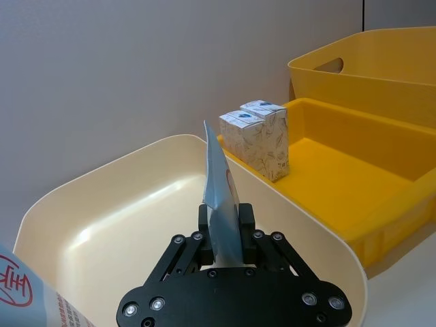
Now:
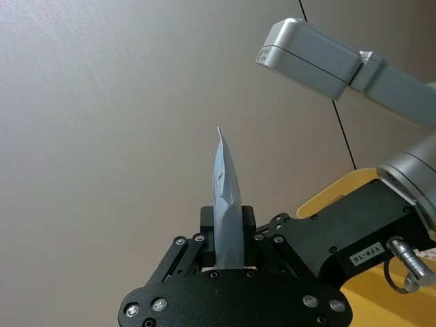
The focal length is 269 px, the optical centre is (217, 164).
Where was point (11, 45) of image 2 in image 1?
out of view
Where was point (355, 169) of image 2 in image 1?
[363, 31]
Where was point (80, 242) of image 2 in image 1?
[21, 32]
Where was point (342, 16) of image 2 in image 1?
out of view
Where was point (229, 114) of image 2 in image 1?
out of view
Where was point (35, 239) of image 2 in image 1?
out of view
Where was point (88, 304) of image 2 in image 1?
[38, 113]
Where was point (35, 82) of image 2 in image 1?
out of view
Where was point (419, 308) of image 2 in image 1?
[396, 150]
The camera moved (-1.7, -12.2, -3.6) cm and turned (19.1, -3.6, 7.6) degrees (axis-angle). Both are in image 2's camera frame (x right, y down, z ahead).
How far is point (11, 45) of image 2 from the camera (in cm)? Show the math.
Match in image 1: out of view, so can't triangulate
Estimated depth ≈ 33.2 cm
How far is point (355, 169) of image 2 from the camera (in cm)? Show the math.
Match in image 1: (363, 31)
Lens distortion: small
With the camera's turn undone = (363, 31) rotated by (-19.1, 3.6, -7.6) degrees = (356, 110)
Parallax in y = 110 − 169 = -59 px
Pixels from centre = 110 − 164 = -54 px
Depth = (focal length × move down − pixels from centre × move ahead) / parallax = (269 × (-12.2) − (-54) × (-3.6)) / (-59) = (-3281.8 − 194.4) / (-59) = -3476.2 / (-59) = 58.9 cm
